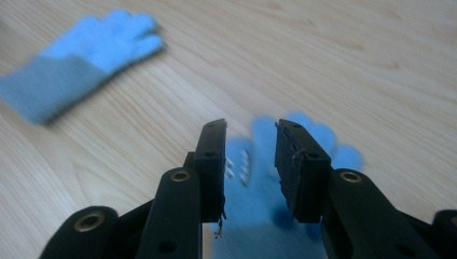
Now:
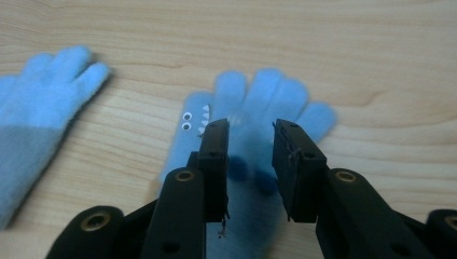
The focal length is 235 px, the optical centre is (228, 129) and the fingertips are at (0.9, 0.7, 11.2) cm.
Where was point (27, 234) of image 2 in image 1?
[55, 137]
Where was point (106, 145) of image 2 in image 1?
[133, 100]
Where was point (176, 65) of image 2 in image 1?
[213, 63]
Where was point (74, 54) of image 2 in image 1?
[144, 20]
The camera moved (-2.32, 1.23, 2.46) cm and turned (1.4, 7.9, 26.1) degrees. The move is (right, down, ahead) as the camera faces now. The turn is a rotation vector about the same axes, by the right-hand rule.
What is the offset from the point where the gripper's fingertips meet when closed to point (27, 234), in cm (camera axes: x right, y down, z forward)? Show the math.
Same point in image 1: (55, 137)
Lens distortion: small
Corrected for the turn = (55, 137) rotated by (-1.4, -7.9, -26.1) degrees = (25, 236)
Parallax in x = 25 - 27 = -2 px, too small to triangulate
Estimated depth ≈ 12.9 cm
Right of the camera = (x - centre x) · depth / focal length = (27 - 228) · 12.9 / 235 = -11.0 cm
Down from the camera = (y - centre y) · depth / focal length = (234 - 129) · 12.9 / 235 = 5.8 cm
Offset = (right, down, depth) - fingertips = (-11.0, 5.8, 12.9) - (0.9, 0.7, 11.2) = (-11.9, 5.1, 1.7) cm
If I closed now, would that point be between the fingertips? no
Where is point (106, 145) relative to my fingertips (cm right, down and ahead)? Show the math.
Same point in image 1: (133, 100)
Lens distortion: small
Corrected for the turn = (133, 100) rotated by (-1.4, -7.9, -26.1) degrees = (92, 159)
Parallax in x = 92 - 106 = -14 px
Pixels from centre = 92 - 228 = -136 px
Depth = (focal length · move right - pixels from centre · move ahead) / parallax = (235 · (-2.32) - (-136) · 2.46) / (-14) = (-545.2 - (-334.56)) / (-14) = -210.64 / (-14) = 15.0 cm
Right of the camera = (x - centre x) · depth / focal length = (106 - 228) · 15.0 / 235 = -7.8 cm
Down from the camera = (y - centre y) · depth / focal length = (145 - 129) · 15.0 / 235 = 1.0 cm
Offset = (right, down, depth) - fingertips = (-7.8, 1.0, 15.0) - (0.9, 0.7, 11.2) = (-8.7, 0.3, 3.8) cm
If I closed now, would that point be between the fingertips? no
